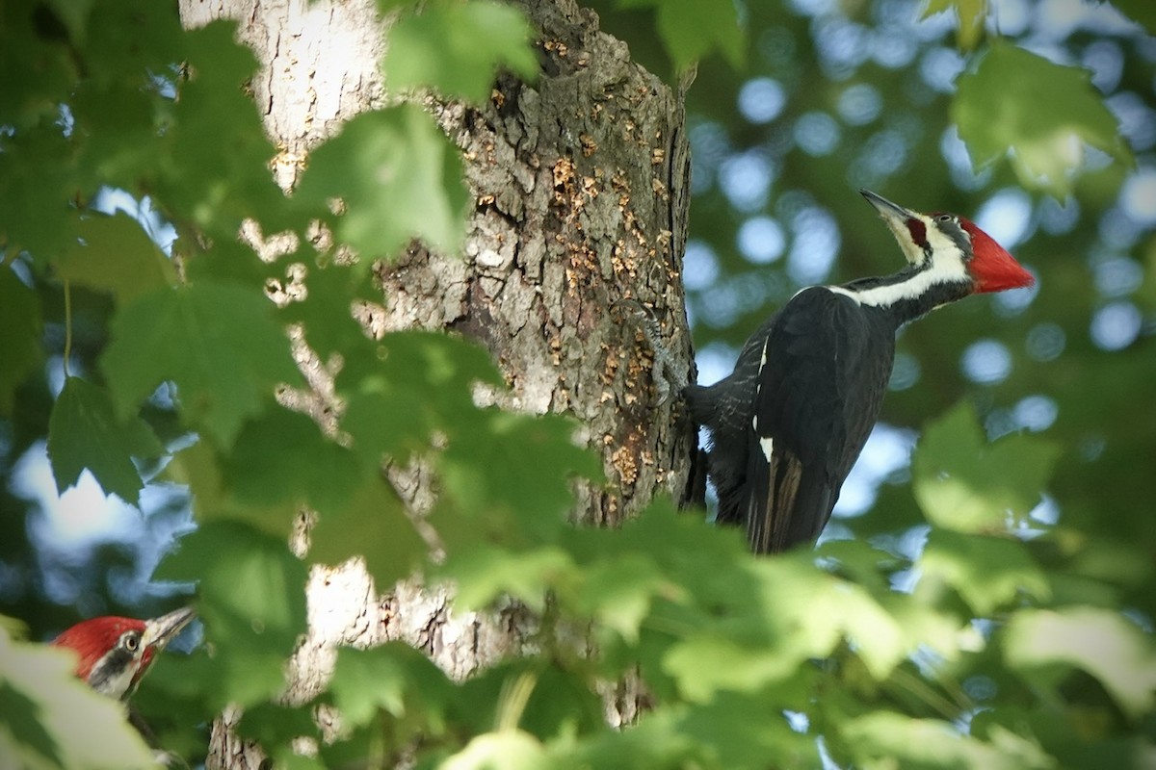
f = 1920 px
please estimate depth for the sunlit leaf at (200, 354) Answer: It's roughly 98.6 cm from the lens.
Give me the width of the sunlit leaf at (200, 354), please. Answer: 9.5 cm
